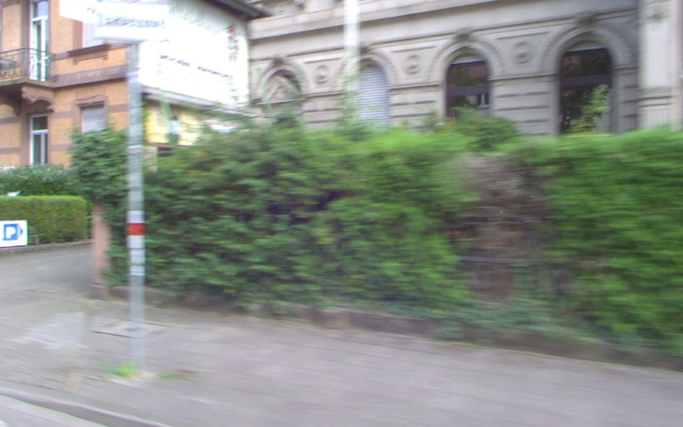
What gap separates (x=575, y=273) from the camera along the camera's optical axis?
5254 millimetres

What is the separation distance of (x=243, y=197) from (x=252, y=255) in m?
0.69

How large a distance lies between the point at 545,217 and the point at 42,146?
1713 cm

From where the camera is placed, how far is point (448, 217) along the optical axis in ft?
18.2

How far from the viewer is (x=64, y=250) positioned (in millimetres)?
13200

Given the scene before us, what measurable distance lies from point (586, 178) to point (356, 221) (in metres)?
2.18

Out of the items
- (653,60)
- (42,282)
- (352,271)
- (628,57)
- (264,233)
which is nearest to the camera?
(352,271)

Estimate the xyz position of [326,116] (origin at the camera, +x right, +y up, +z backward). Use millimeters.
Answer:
(-345, 2128, -12824)

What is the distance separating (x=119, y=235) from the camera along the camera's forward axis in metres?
7.54

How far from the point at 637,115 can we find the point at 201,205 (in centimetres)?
780

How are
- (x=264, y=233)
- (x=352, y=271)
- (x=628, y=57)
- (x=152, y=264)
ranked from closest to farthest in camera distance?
(x=352, y=271) → (x=264, y=233) → (x=152, y=264) → (x=628, y=57)

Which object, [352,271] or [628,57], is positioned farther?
[628,57]

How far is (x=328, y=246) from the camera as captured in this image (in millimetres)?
5995

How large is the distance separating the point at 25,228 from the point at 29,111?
6.64m

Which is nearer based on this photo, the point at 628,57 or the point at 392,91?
the point at 628,57

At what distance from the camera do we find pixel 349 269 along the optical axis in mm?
5955

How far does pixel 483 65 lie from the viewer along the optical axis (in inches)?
453

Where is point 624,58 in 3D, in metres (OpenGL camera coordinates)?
(5.02, 2.66, -10.22)

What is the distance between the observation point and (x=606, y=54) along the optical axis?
1065 centimetres

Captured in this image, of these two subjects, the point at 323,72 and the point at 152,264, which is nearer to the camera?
the point at 152,264

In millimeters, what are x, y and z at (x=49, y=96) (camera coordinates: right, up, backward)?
(-8944, 3426, -16796)

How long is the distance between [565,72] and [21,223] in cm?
1302

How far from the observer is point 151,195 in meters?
6.90
